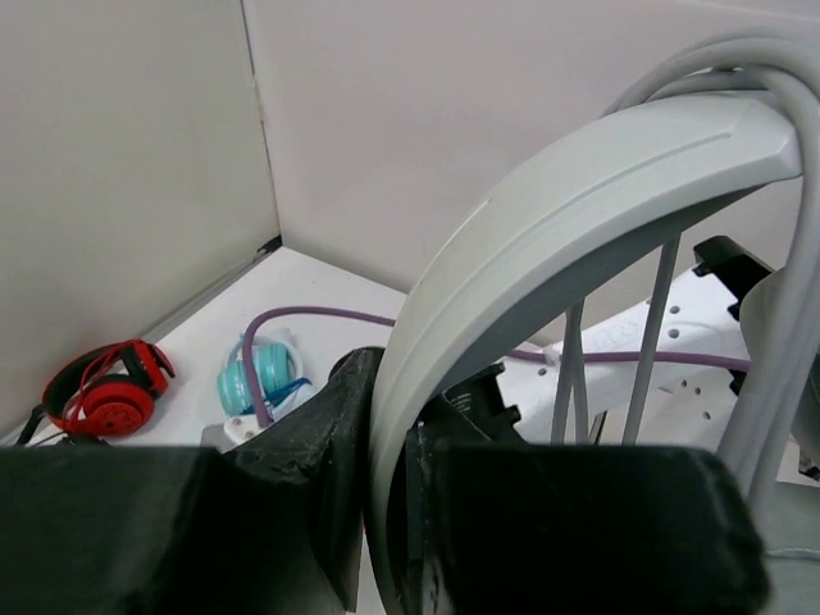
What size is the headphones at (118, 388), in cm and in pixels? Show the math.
Real size ≈ 17.1 cm
Opposite edges: (46, 388), (167, 388)
Size in pixels = 167 - 46 = 121 px
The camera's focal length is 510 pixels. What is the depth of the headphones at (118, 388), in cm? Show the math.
Distance = focal length * real size / size in pixels = 510 * 17.1 / 121 = 72.1 cm
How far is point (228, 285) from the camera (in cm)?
97.6
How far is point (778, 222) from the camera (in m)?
0.599
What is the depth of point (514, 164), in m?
0.729
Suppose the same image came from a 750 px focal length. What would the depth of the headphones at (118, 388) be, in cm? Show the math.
Distance = focal length * real size / size in pixels = 750 * 17.1 / 121 = 106.0 cm
